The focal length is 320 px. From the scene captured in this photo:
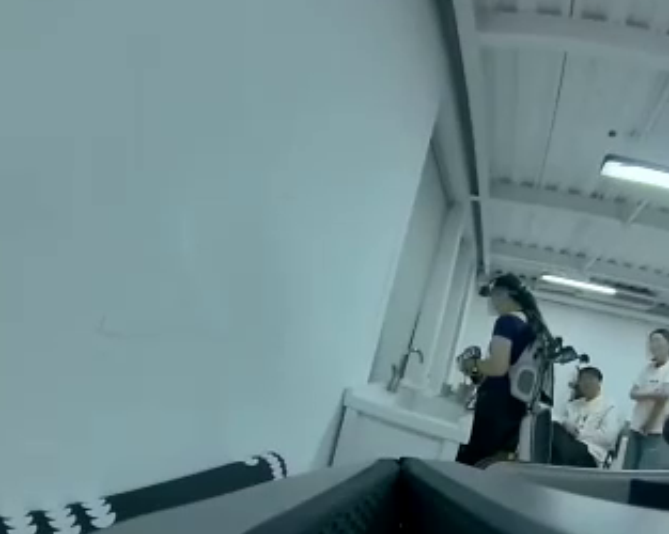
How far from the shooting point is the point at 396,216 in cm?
152.8

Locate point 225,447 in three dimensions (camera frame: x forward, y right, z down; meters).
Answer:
(0.728, -0.285, 0.438)

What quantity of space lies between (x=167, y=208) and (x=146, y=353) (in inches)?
10.18

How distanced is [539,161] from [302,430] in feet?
9.713

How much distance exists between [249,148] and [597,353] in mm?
5760

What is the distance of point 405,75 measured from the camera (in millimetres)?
1341

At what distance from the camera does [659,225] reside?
2.271 metres

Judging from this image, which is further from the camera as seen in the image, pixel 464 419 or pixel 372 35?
pixel 464 419

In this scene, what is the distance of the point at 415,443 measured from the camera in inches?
43.49

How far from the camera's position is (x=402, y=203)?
1580mm

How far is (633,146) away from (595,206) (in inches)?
37.08

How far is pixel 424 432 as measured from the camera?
110.3 centimetres

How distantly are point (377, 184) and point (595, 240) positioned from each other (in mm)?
3923

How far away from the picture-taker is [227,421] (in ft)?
2.402

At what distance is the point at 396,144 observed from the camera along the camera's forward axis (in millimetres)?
1390

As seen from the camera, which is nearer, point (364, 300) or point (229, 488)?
point (229, 488)

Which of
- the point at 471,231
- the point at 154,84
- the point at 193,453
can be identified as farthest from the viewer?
the point at 471,231

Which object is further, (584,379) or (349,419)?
(584,379)

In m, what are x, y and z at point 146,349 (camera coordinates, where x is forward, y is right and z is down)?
(0.548, -0.343, 0.139)

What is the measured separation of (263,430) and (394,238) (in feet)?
3.407

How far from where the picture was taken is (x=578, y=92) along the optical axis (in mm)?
1712

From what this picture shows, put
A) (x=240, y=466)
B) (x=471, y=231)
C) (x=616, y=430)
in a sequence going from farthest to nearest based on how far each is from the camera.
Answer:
(x=471, y=231)
(x=616, y=430)
(x=240, y=466)

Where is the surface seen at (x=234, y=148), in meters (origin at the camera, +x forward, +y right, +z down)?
(0.664, -0.210, -0.246)
